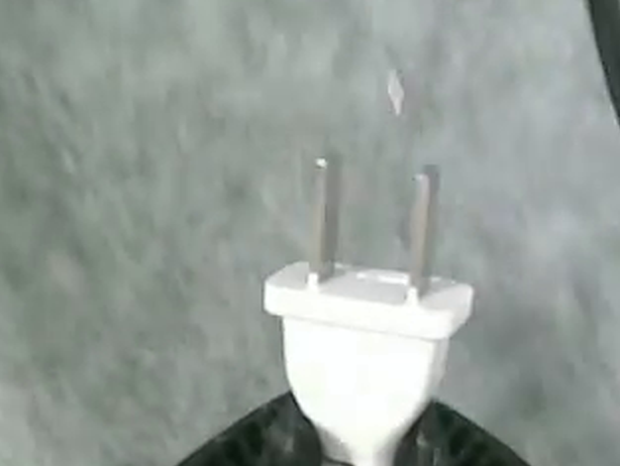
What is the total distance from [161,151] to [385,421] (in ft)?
0.227

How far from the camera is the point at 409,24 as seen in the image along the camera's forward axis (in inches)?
5.59

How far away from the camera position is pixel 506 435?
0.165 m

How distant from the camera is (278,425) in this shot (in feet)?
0.391

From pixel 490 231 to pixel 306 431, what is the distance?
5.1 cm

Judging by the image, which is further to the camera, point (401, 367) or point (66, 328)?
point (66, 328)

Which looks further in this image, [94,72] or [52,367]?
[52,367]

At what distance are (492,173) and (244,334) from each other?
5.8 centimetres

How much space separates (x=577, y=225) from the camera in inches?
5.72

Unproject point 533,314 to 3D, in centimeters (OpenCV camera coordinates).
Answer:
(3.9, 1.4, 15.4)

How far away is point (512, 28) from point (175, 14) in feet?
0.182

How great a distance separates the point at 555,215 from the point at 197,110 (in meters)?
0.064

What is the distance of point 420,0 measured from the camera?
14.0 cm

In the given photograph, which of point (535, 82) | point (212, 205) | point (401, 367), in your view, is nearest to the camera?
point (401, 367)

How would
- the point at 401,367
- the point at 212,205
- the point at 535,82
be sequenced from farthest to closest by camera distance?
the point at 212,205
the point at 535,82
the point at 401,367

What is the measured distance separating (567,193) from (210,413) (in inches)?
3.34

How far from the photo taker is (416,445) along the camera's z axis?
119mm

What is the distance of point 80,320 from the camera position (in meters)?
0.183

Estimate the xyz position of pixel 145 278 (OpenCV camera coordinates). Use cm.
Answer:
(-3.1, 0.9, 17.5)

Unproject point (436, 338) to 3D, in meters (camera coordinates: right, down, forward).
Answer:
(0.017, 0.014, 0.116)

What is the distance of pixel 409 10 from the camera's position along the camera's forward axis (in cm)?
14.1

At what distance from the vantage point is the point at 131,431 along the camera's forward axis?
0.626 ft

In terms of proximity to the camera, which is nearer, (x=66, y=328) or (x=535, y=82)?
(x=535, y=82)
